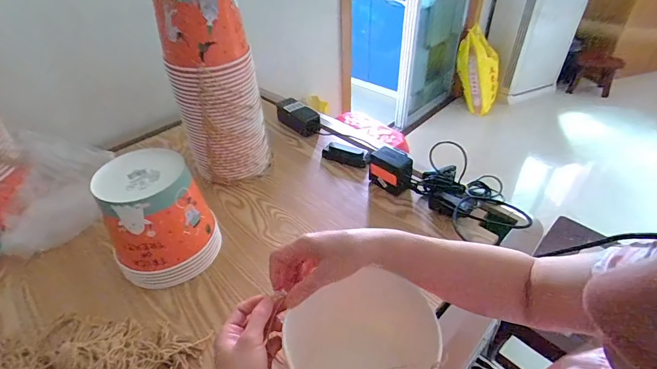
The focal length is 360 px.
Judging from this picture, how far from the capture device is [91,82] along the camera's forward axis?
0.920 m

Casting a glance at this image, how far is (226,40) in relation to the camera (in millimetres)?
622

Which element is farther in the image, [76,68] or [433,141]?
[433,141]

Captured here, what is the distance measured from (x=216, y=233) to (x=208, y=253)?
3.9 centimetres

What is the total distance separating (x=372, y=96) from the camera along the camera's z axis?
106.62 inches

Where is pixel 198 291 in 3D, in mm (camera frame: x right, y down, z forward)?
(-207, 169, 574)

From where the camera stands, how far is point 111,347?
1.529 ft

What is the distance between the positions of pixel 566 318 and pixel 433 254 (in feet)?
0.499

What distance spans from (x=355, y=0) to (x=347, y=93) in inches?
32.44

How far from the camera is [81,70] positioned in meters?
0.896

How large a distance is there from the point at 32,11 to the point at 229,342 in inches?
35.28

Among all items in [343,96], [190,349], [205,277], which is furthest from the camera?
[343,96]

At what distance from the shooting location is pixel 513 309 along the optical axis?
41.3 cm

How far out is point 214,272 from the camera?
0.600m

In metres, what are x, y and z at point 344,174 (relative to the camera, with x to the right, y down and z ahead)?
(0.035, -0.022, 0.794)

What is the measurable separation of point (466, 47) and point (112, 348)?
2.275m

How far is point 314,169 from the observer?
2.664 feet

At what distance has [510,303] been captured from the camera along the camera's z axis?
41.3 centimetres

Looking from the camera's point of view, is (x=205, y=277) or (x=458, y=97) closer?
(x=205, y=277)

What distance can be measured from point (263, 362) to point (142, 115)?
0.842 meters

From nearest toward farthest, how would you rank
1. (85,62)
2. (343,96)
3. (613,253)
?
(613,253), (85,62), (343,96)

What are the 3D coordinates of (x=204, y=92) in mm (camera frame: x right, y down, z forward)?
(-220, -164, 646)

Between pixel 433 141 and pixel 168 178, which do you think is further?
pixel 433 141
